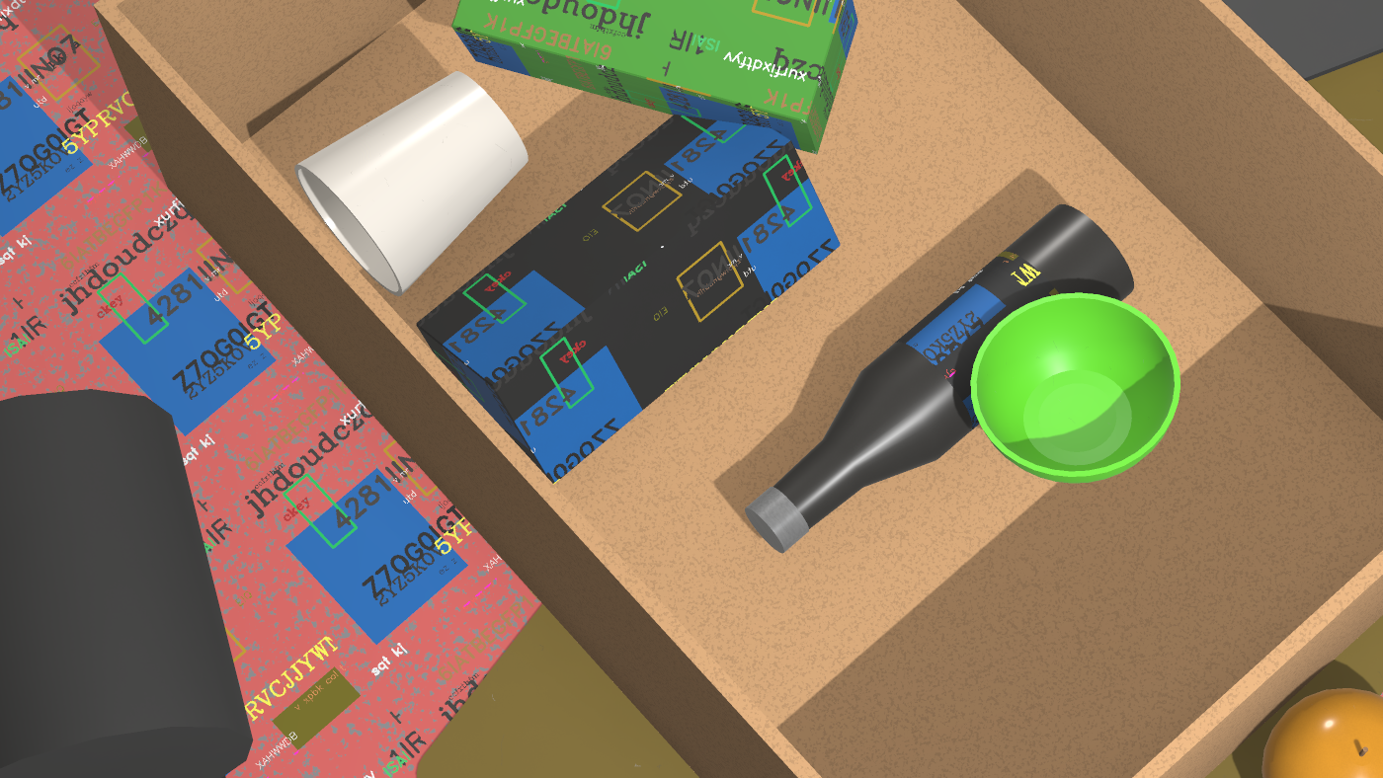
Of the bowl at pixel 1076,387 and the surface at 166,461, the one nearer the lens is the surface at 166,461.
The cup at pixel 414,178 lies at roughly 162 cm from the camera.
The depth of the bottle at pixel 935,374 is 160 cm.
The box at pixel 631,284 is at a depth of 158 cm.
